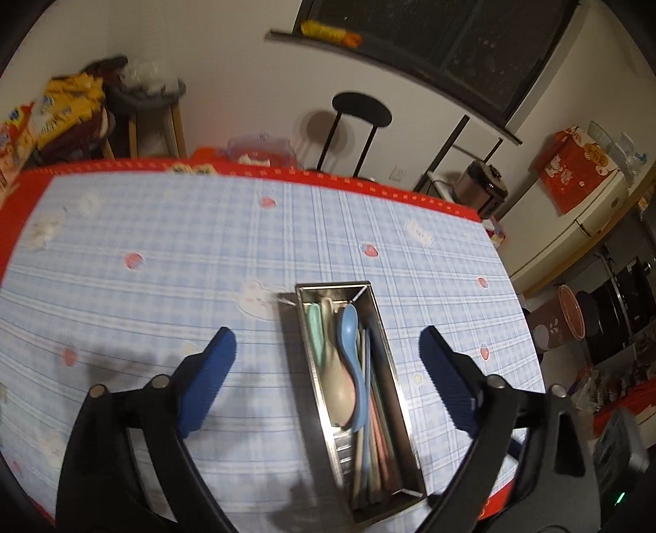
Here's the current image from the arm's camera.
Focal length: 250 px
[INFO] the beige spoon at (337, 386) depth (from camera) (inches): 9.4
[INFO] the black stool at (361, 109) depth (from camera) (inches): 34.0
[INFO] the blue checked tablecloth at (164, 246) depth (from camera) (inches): 11.5
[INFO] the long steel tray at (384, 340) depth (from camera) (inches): 10.9
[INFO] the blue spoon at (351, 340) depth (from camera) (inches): 11.0
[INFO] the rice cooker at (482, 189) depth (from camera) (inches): 42.3
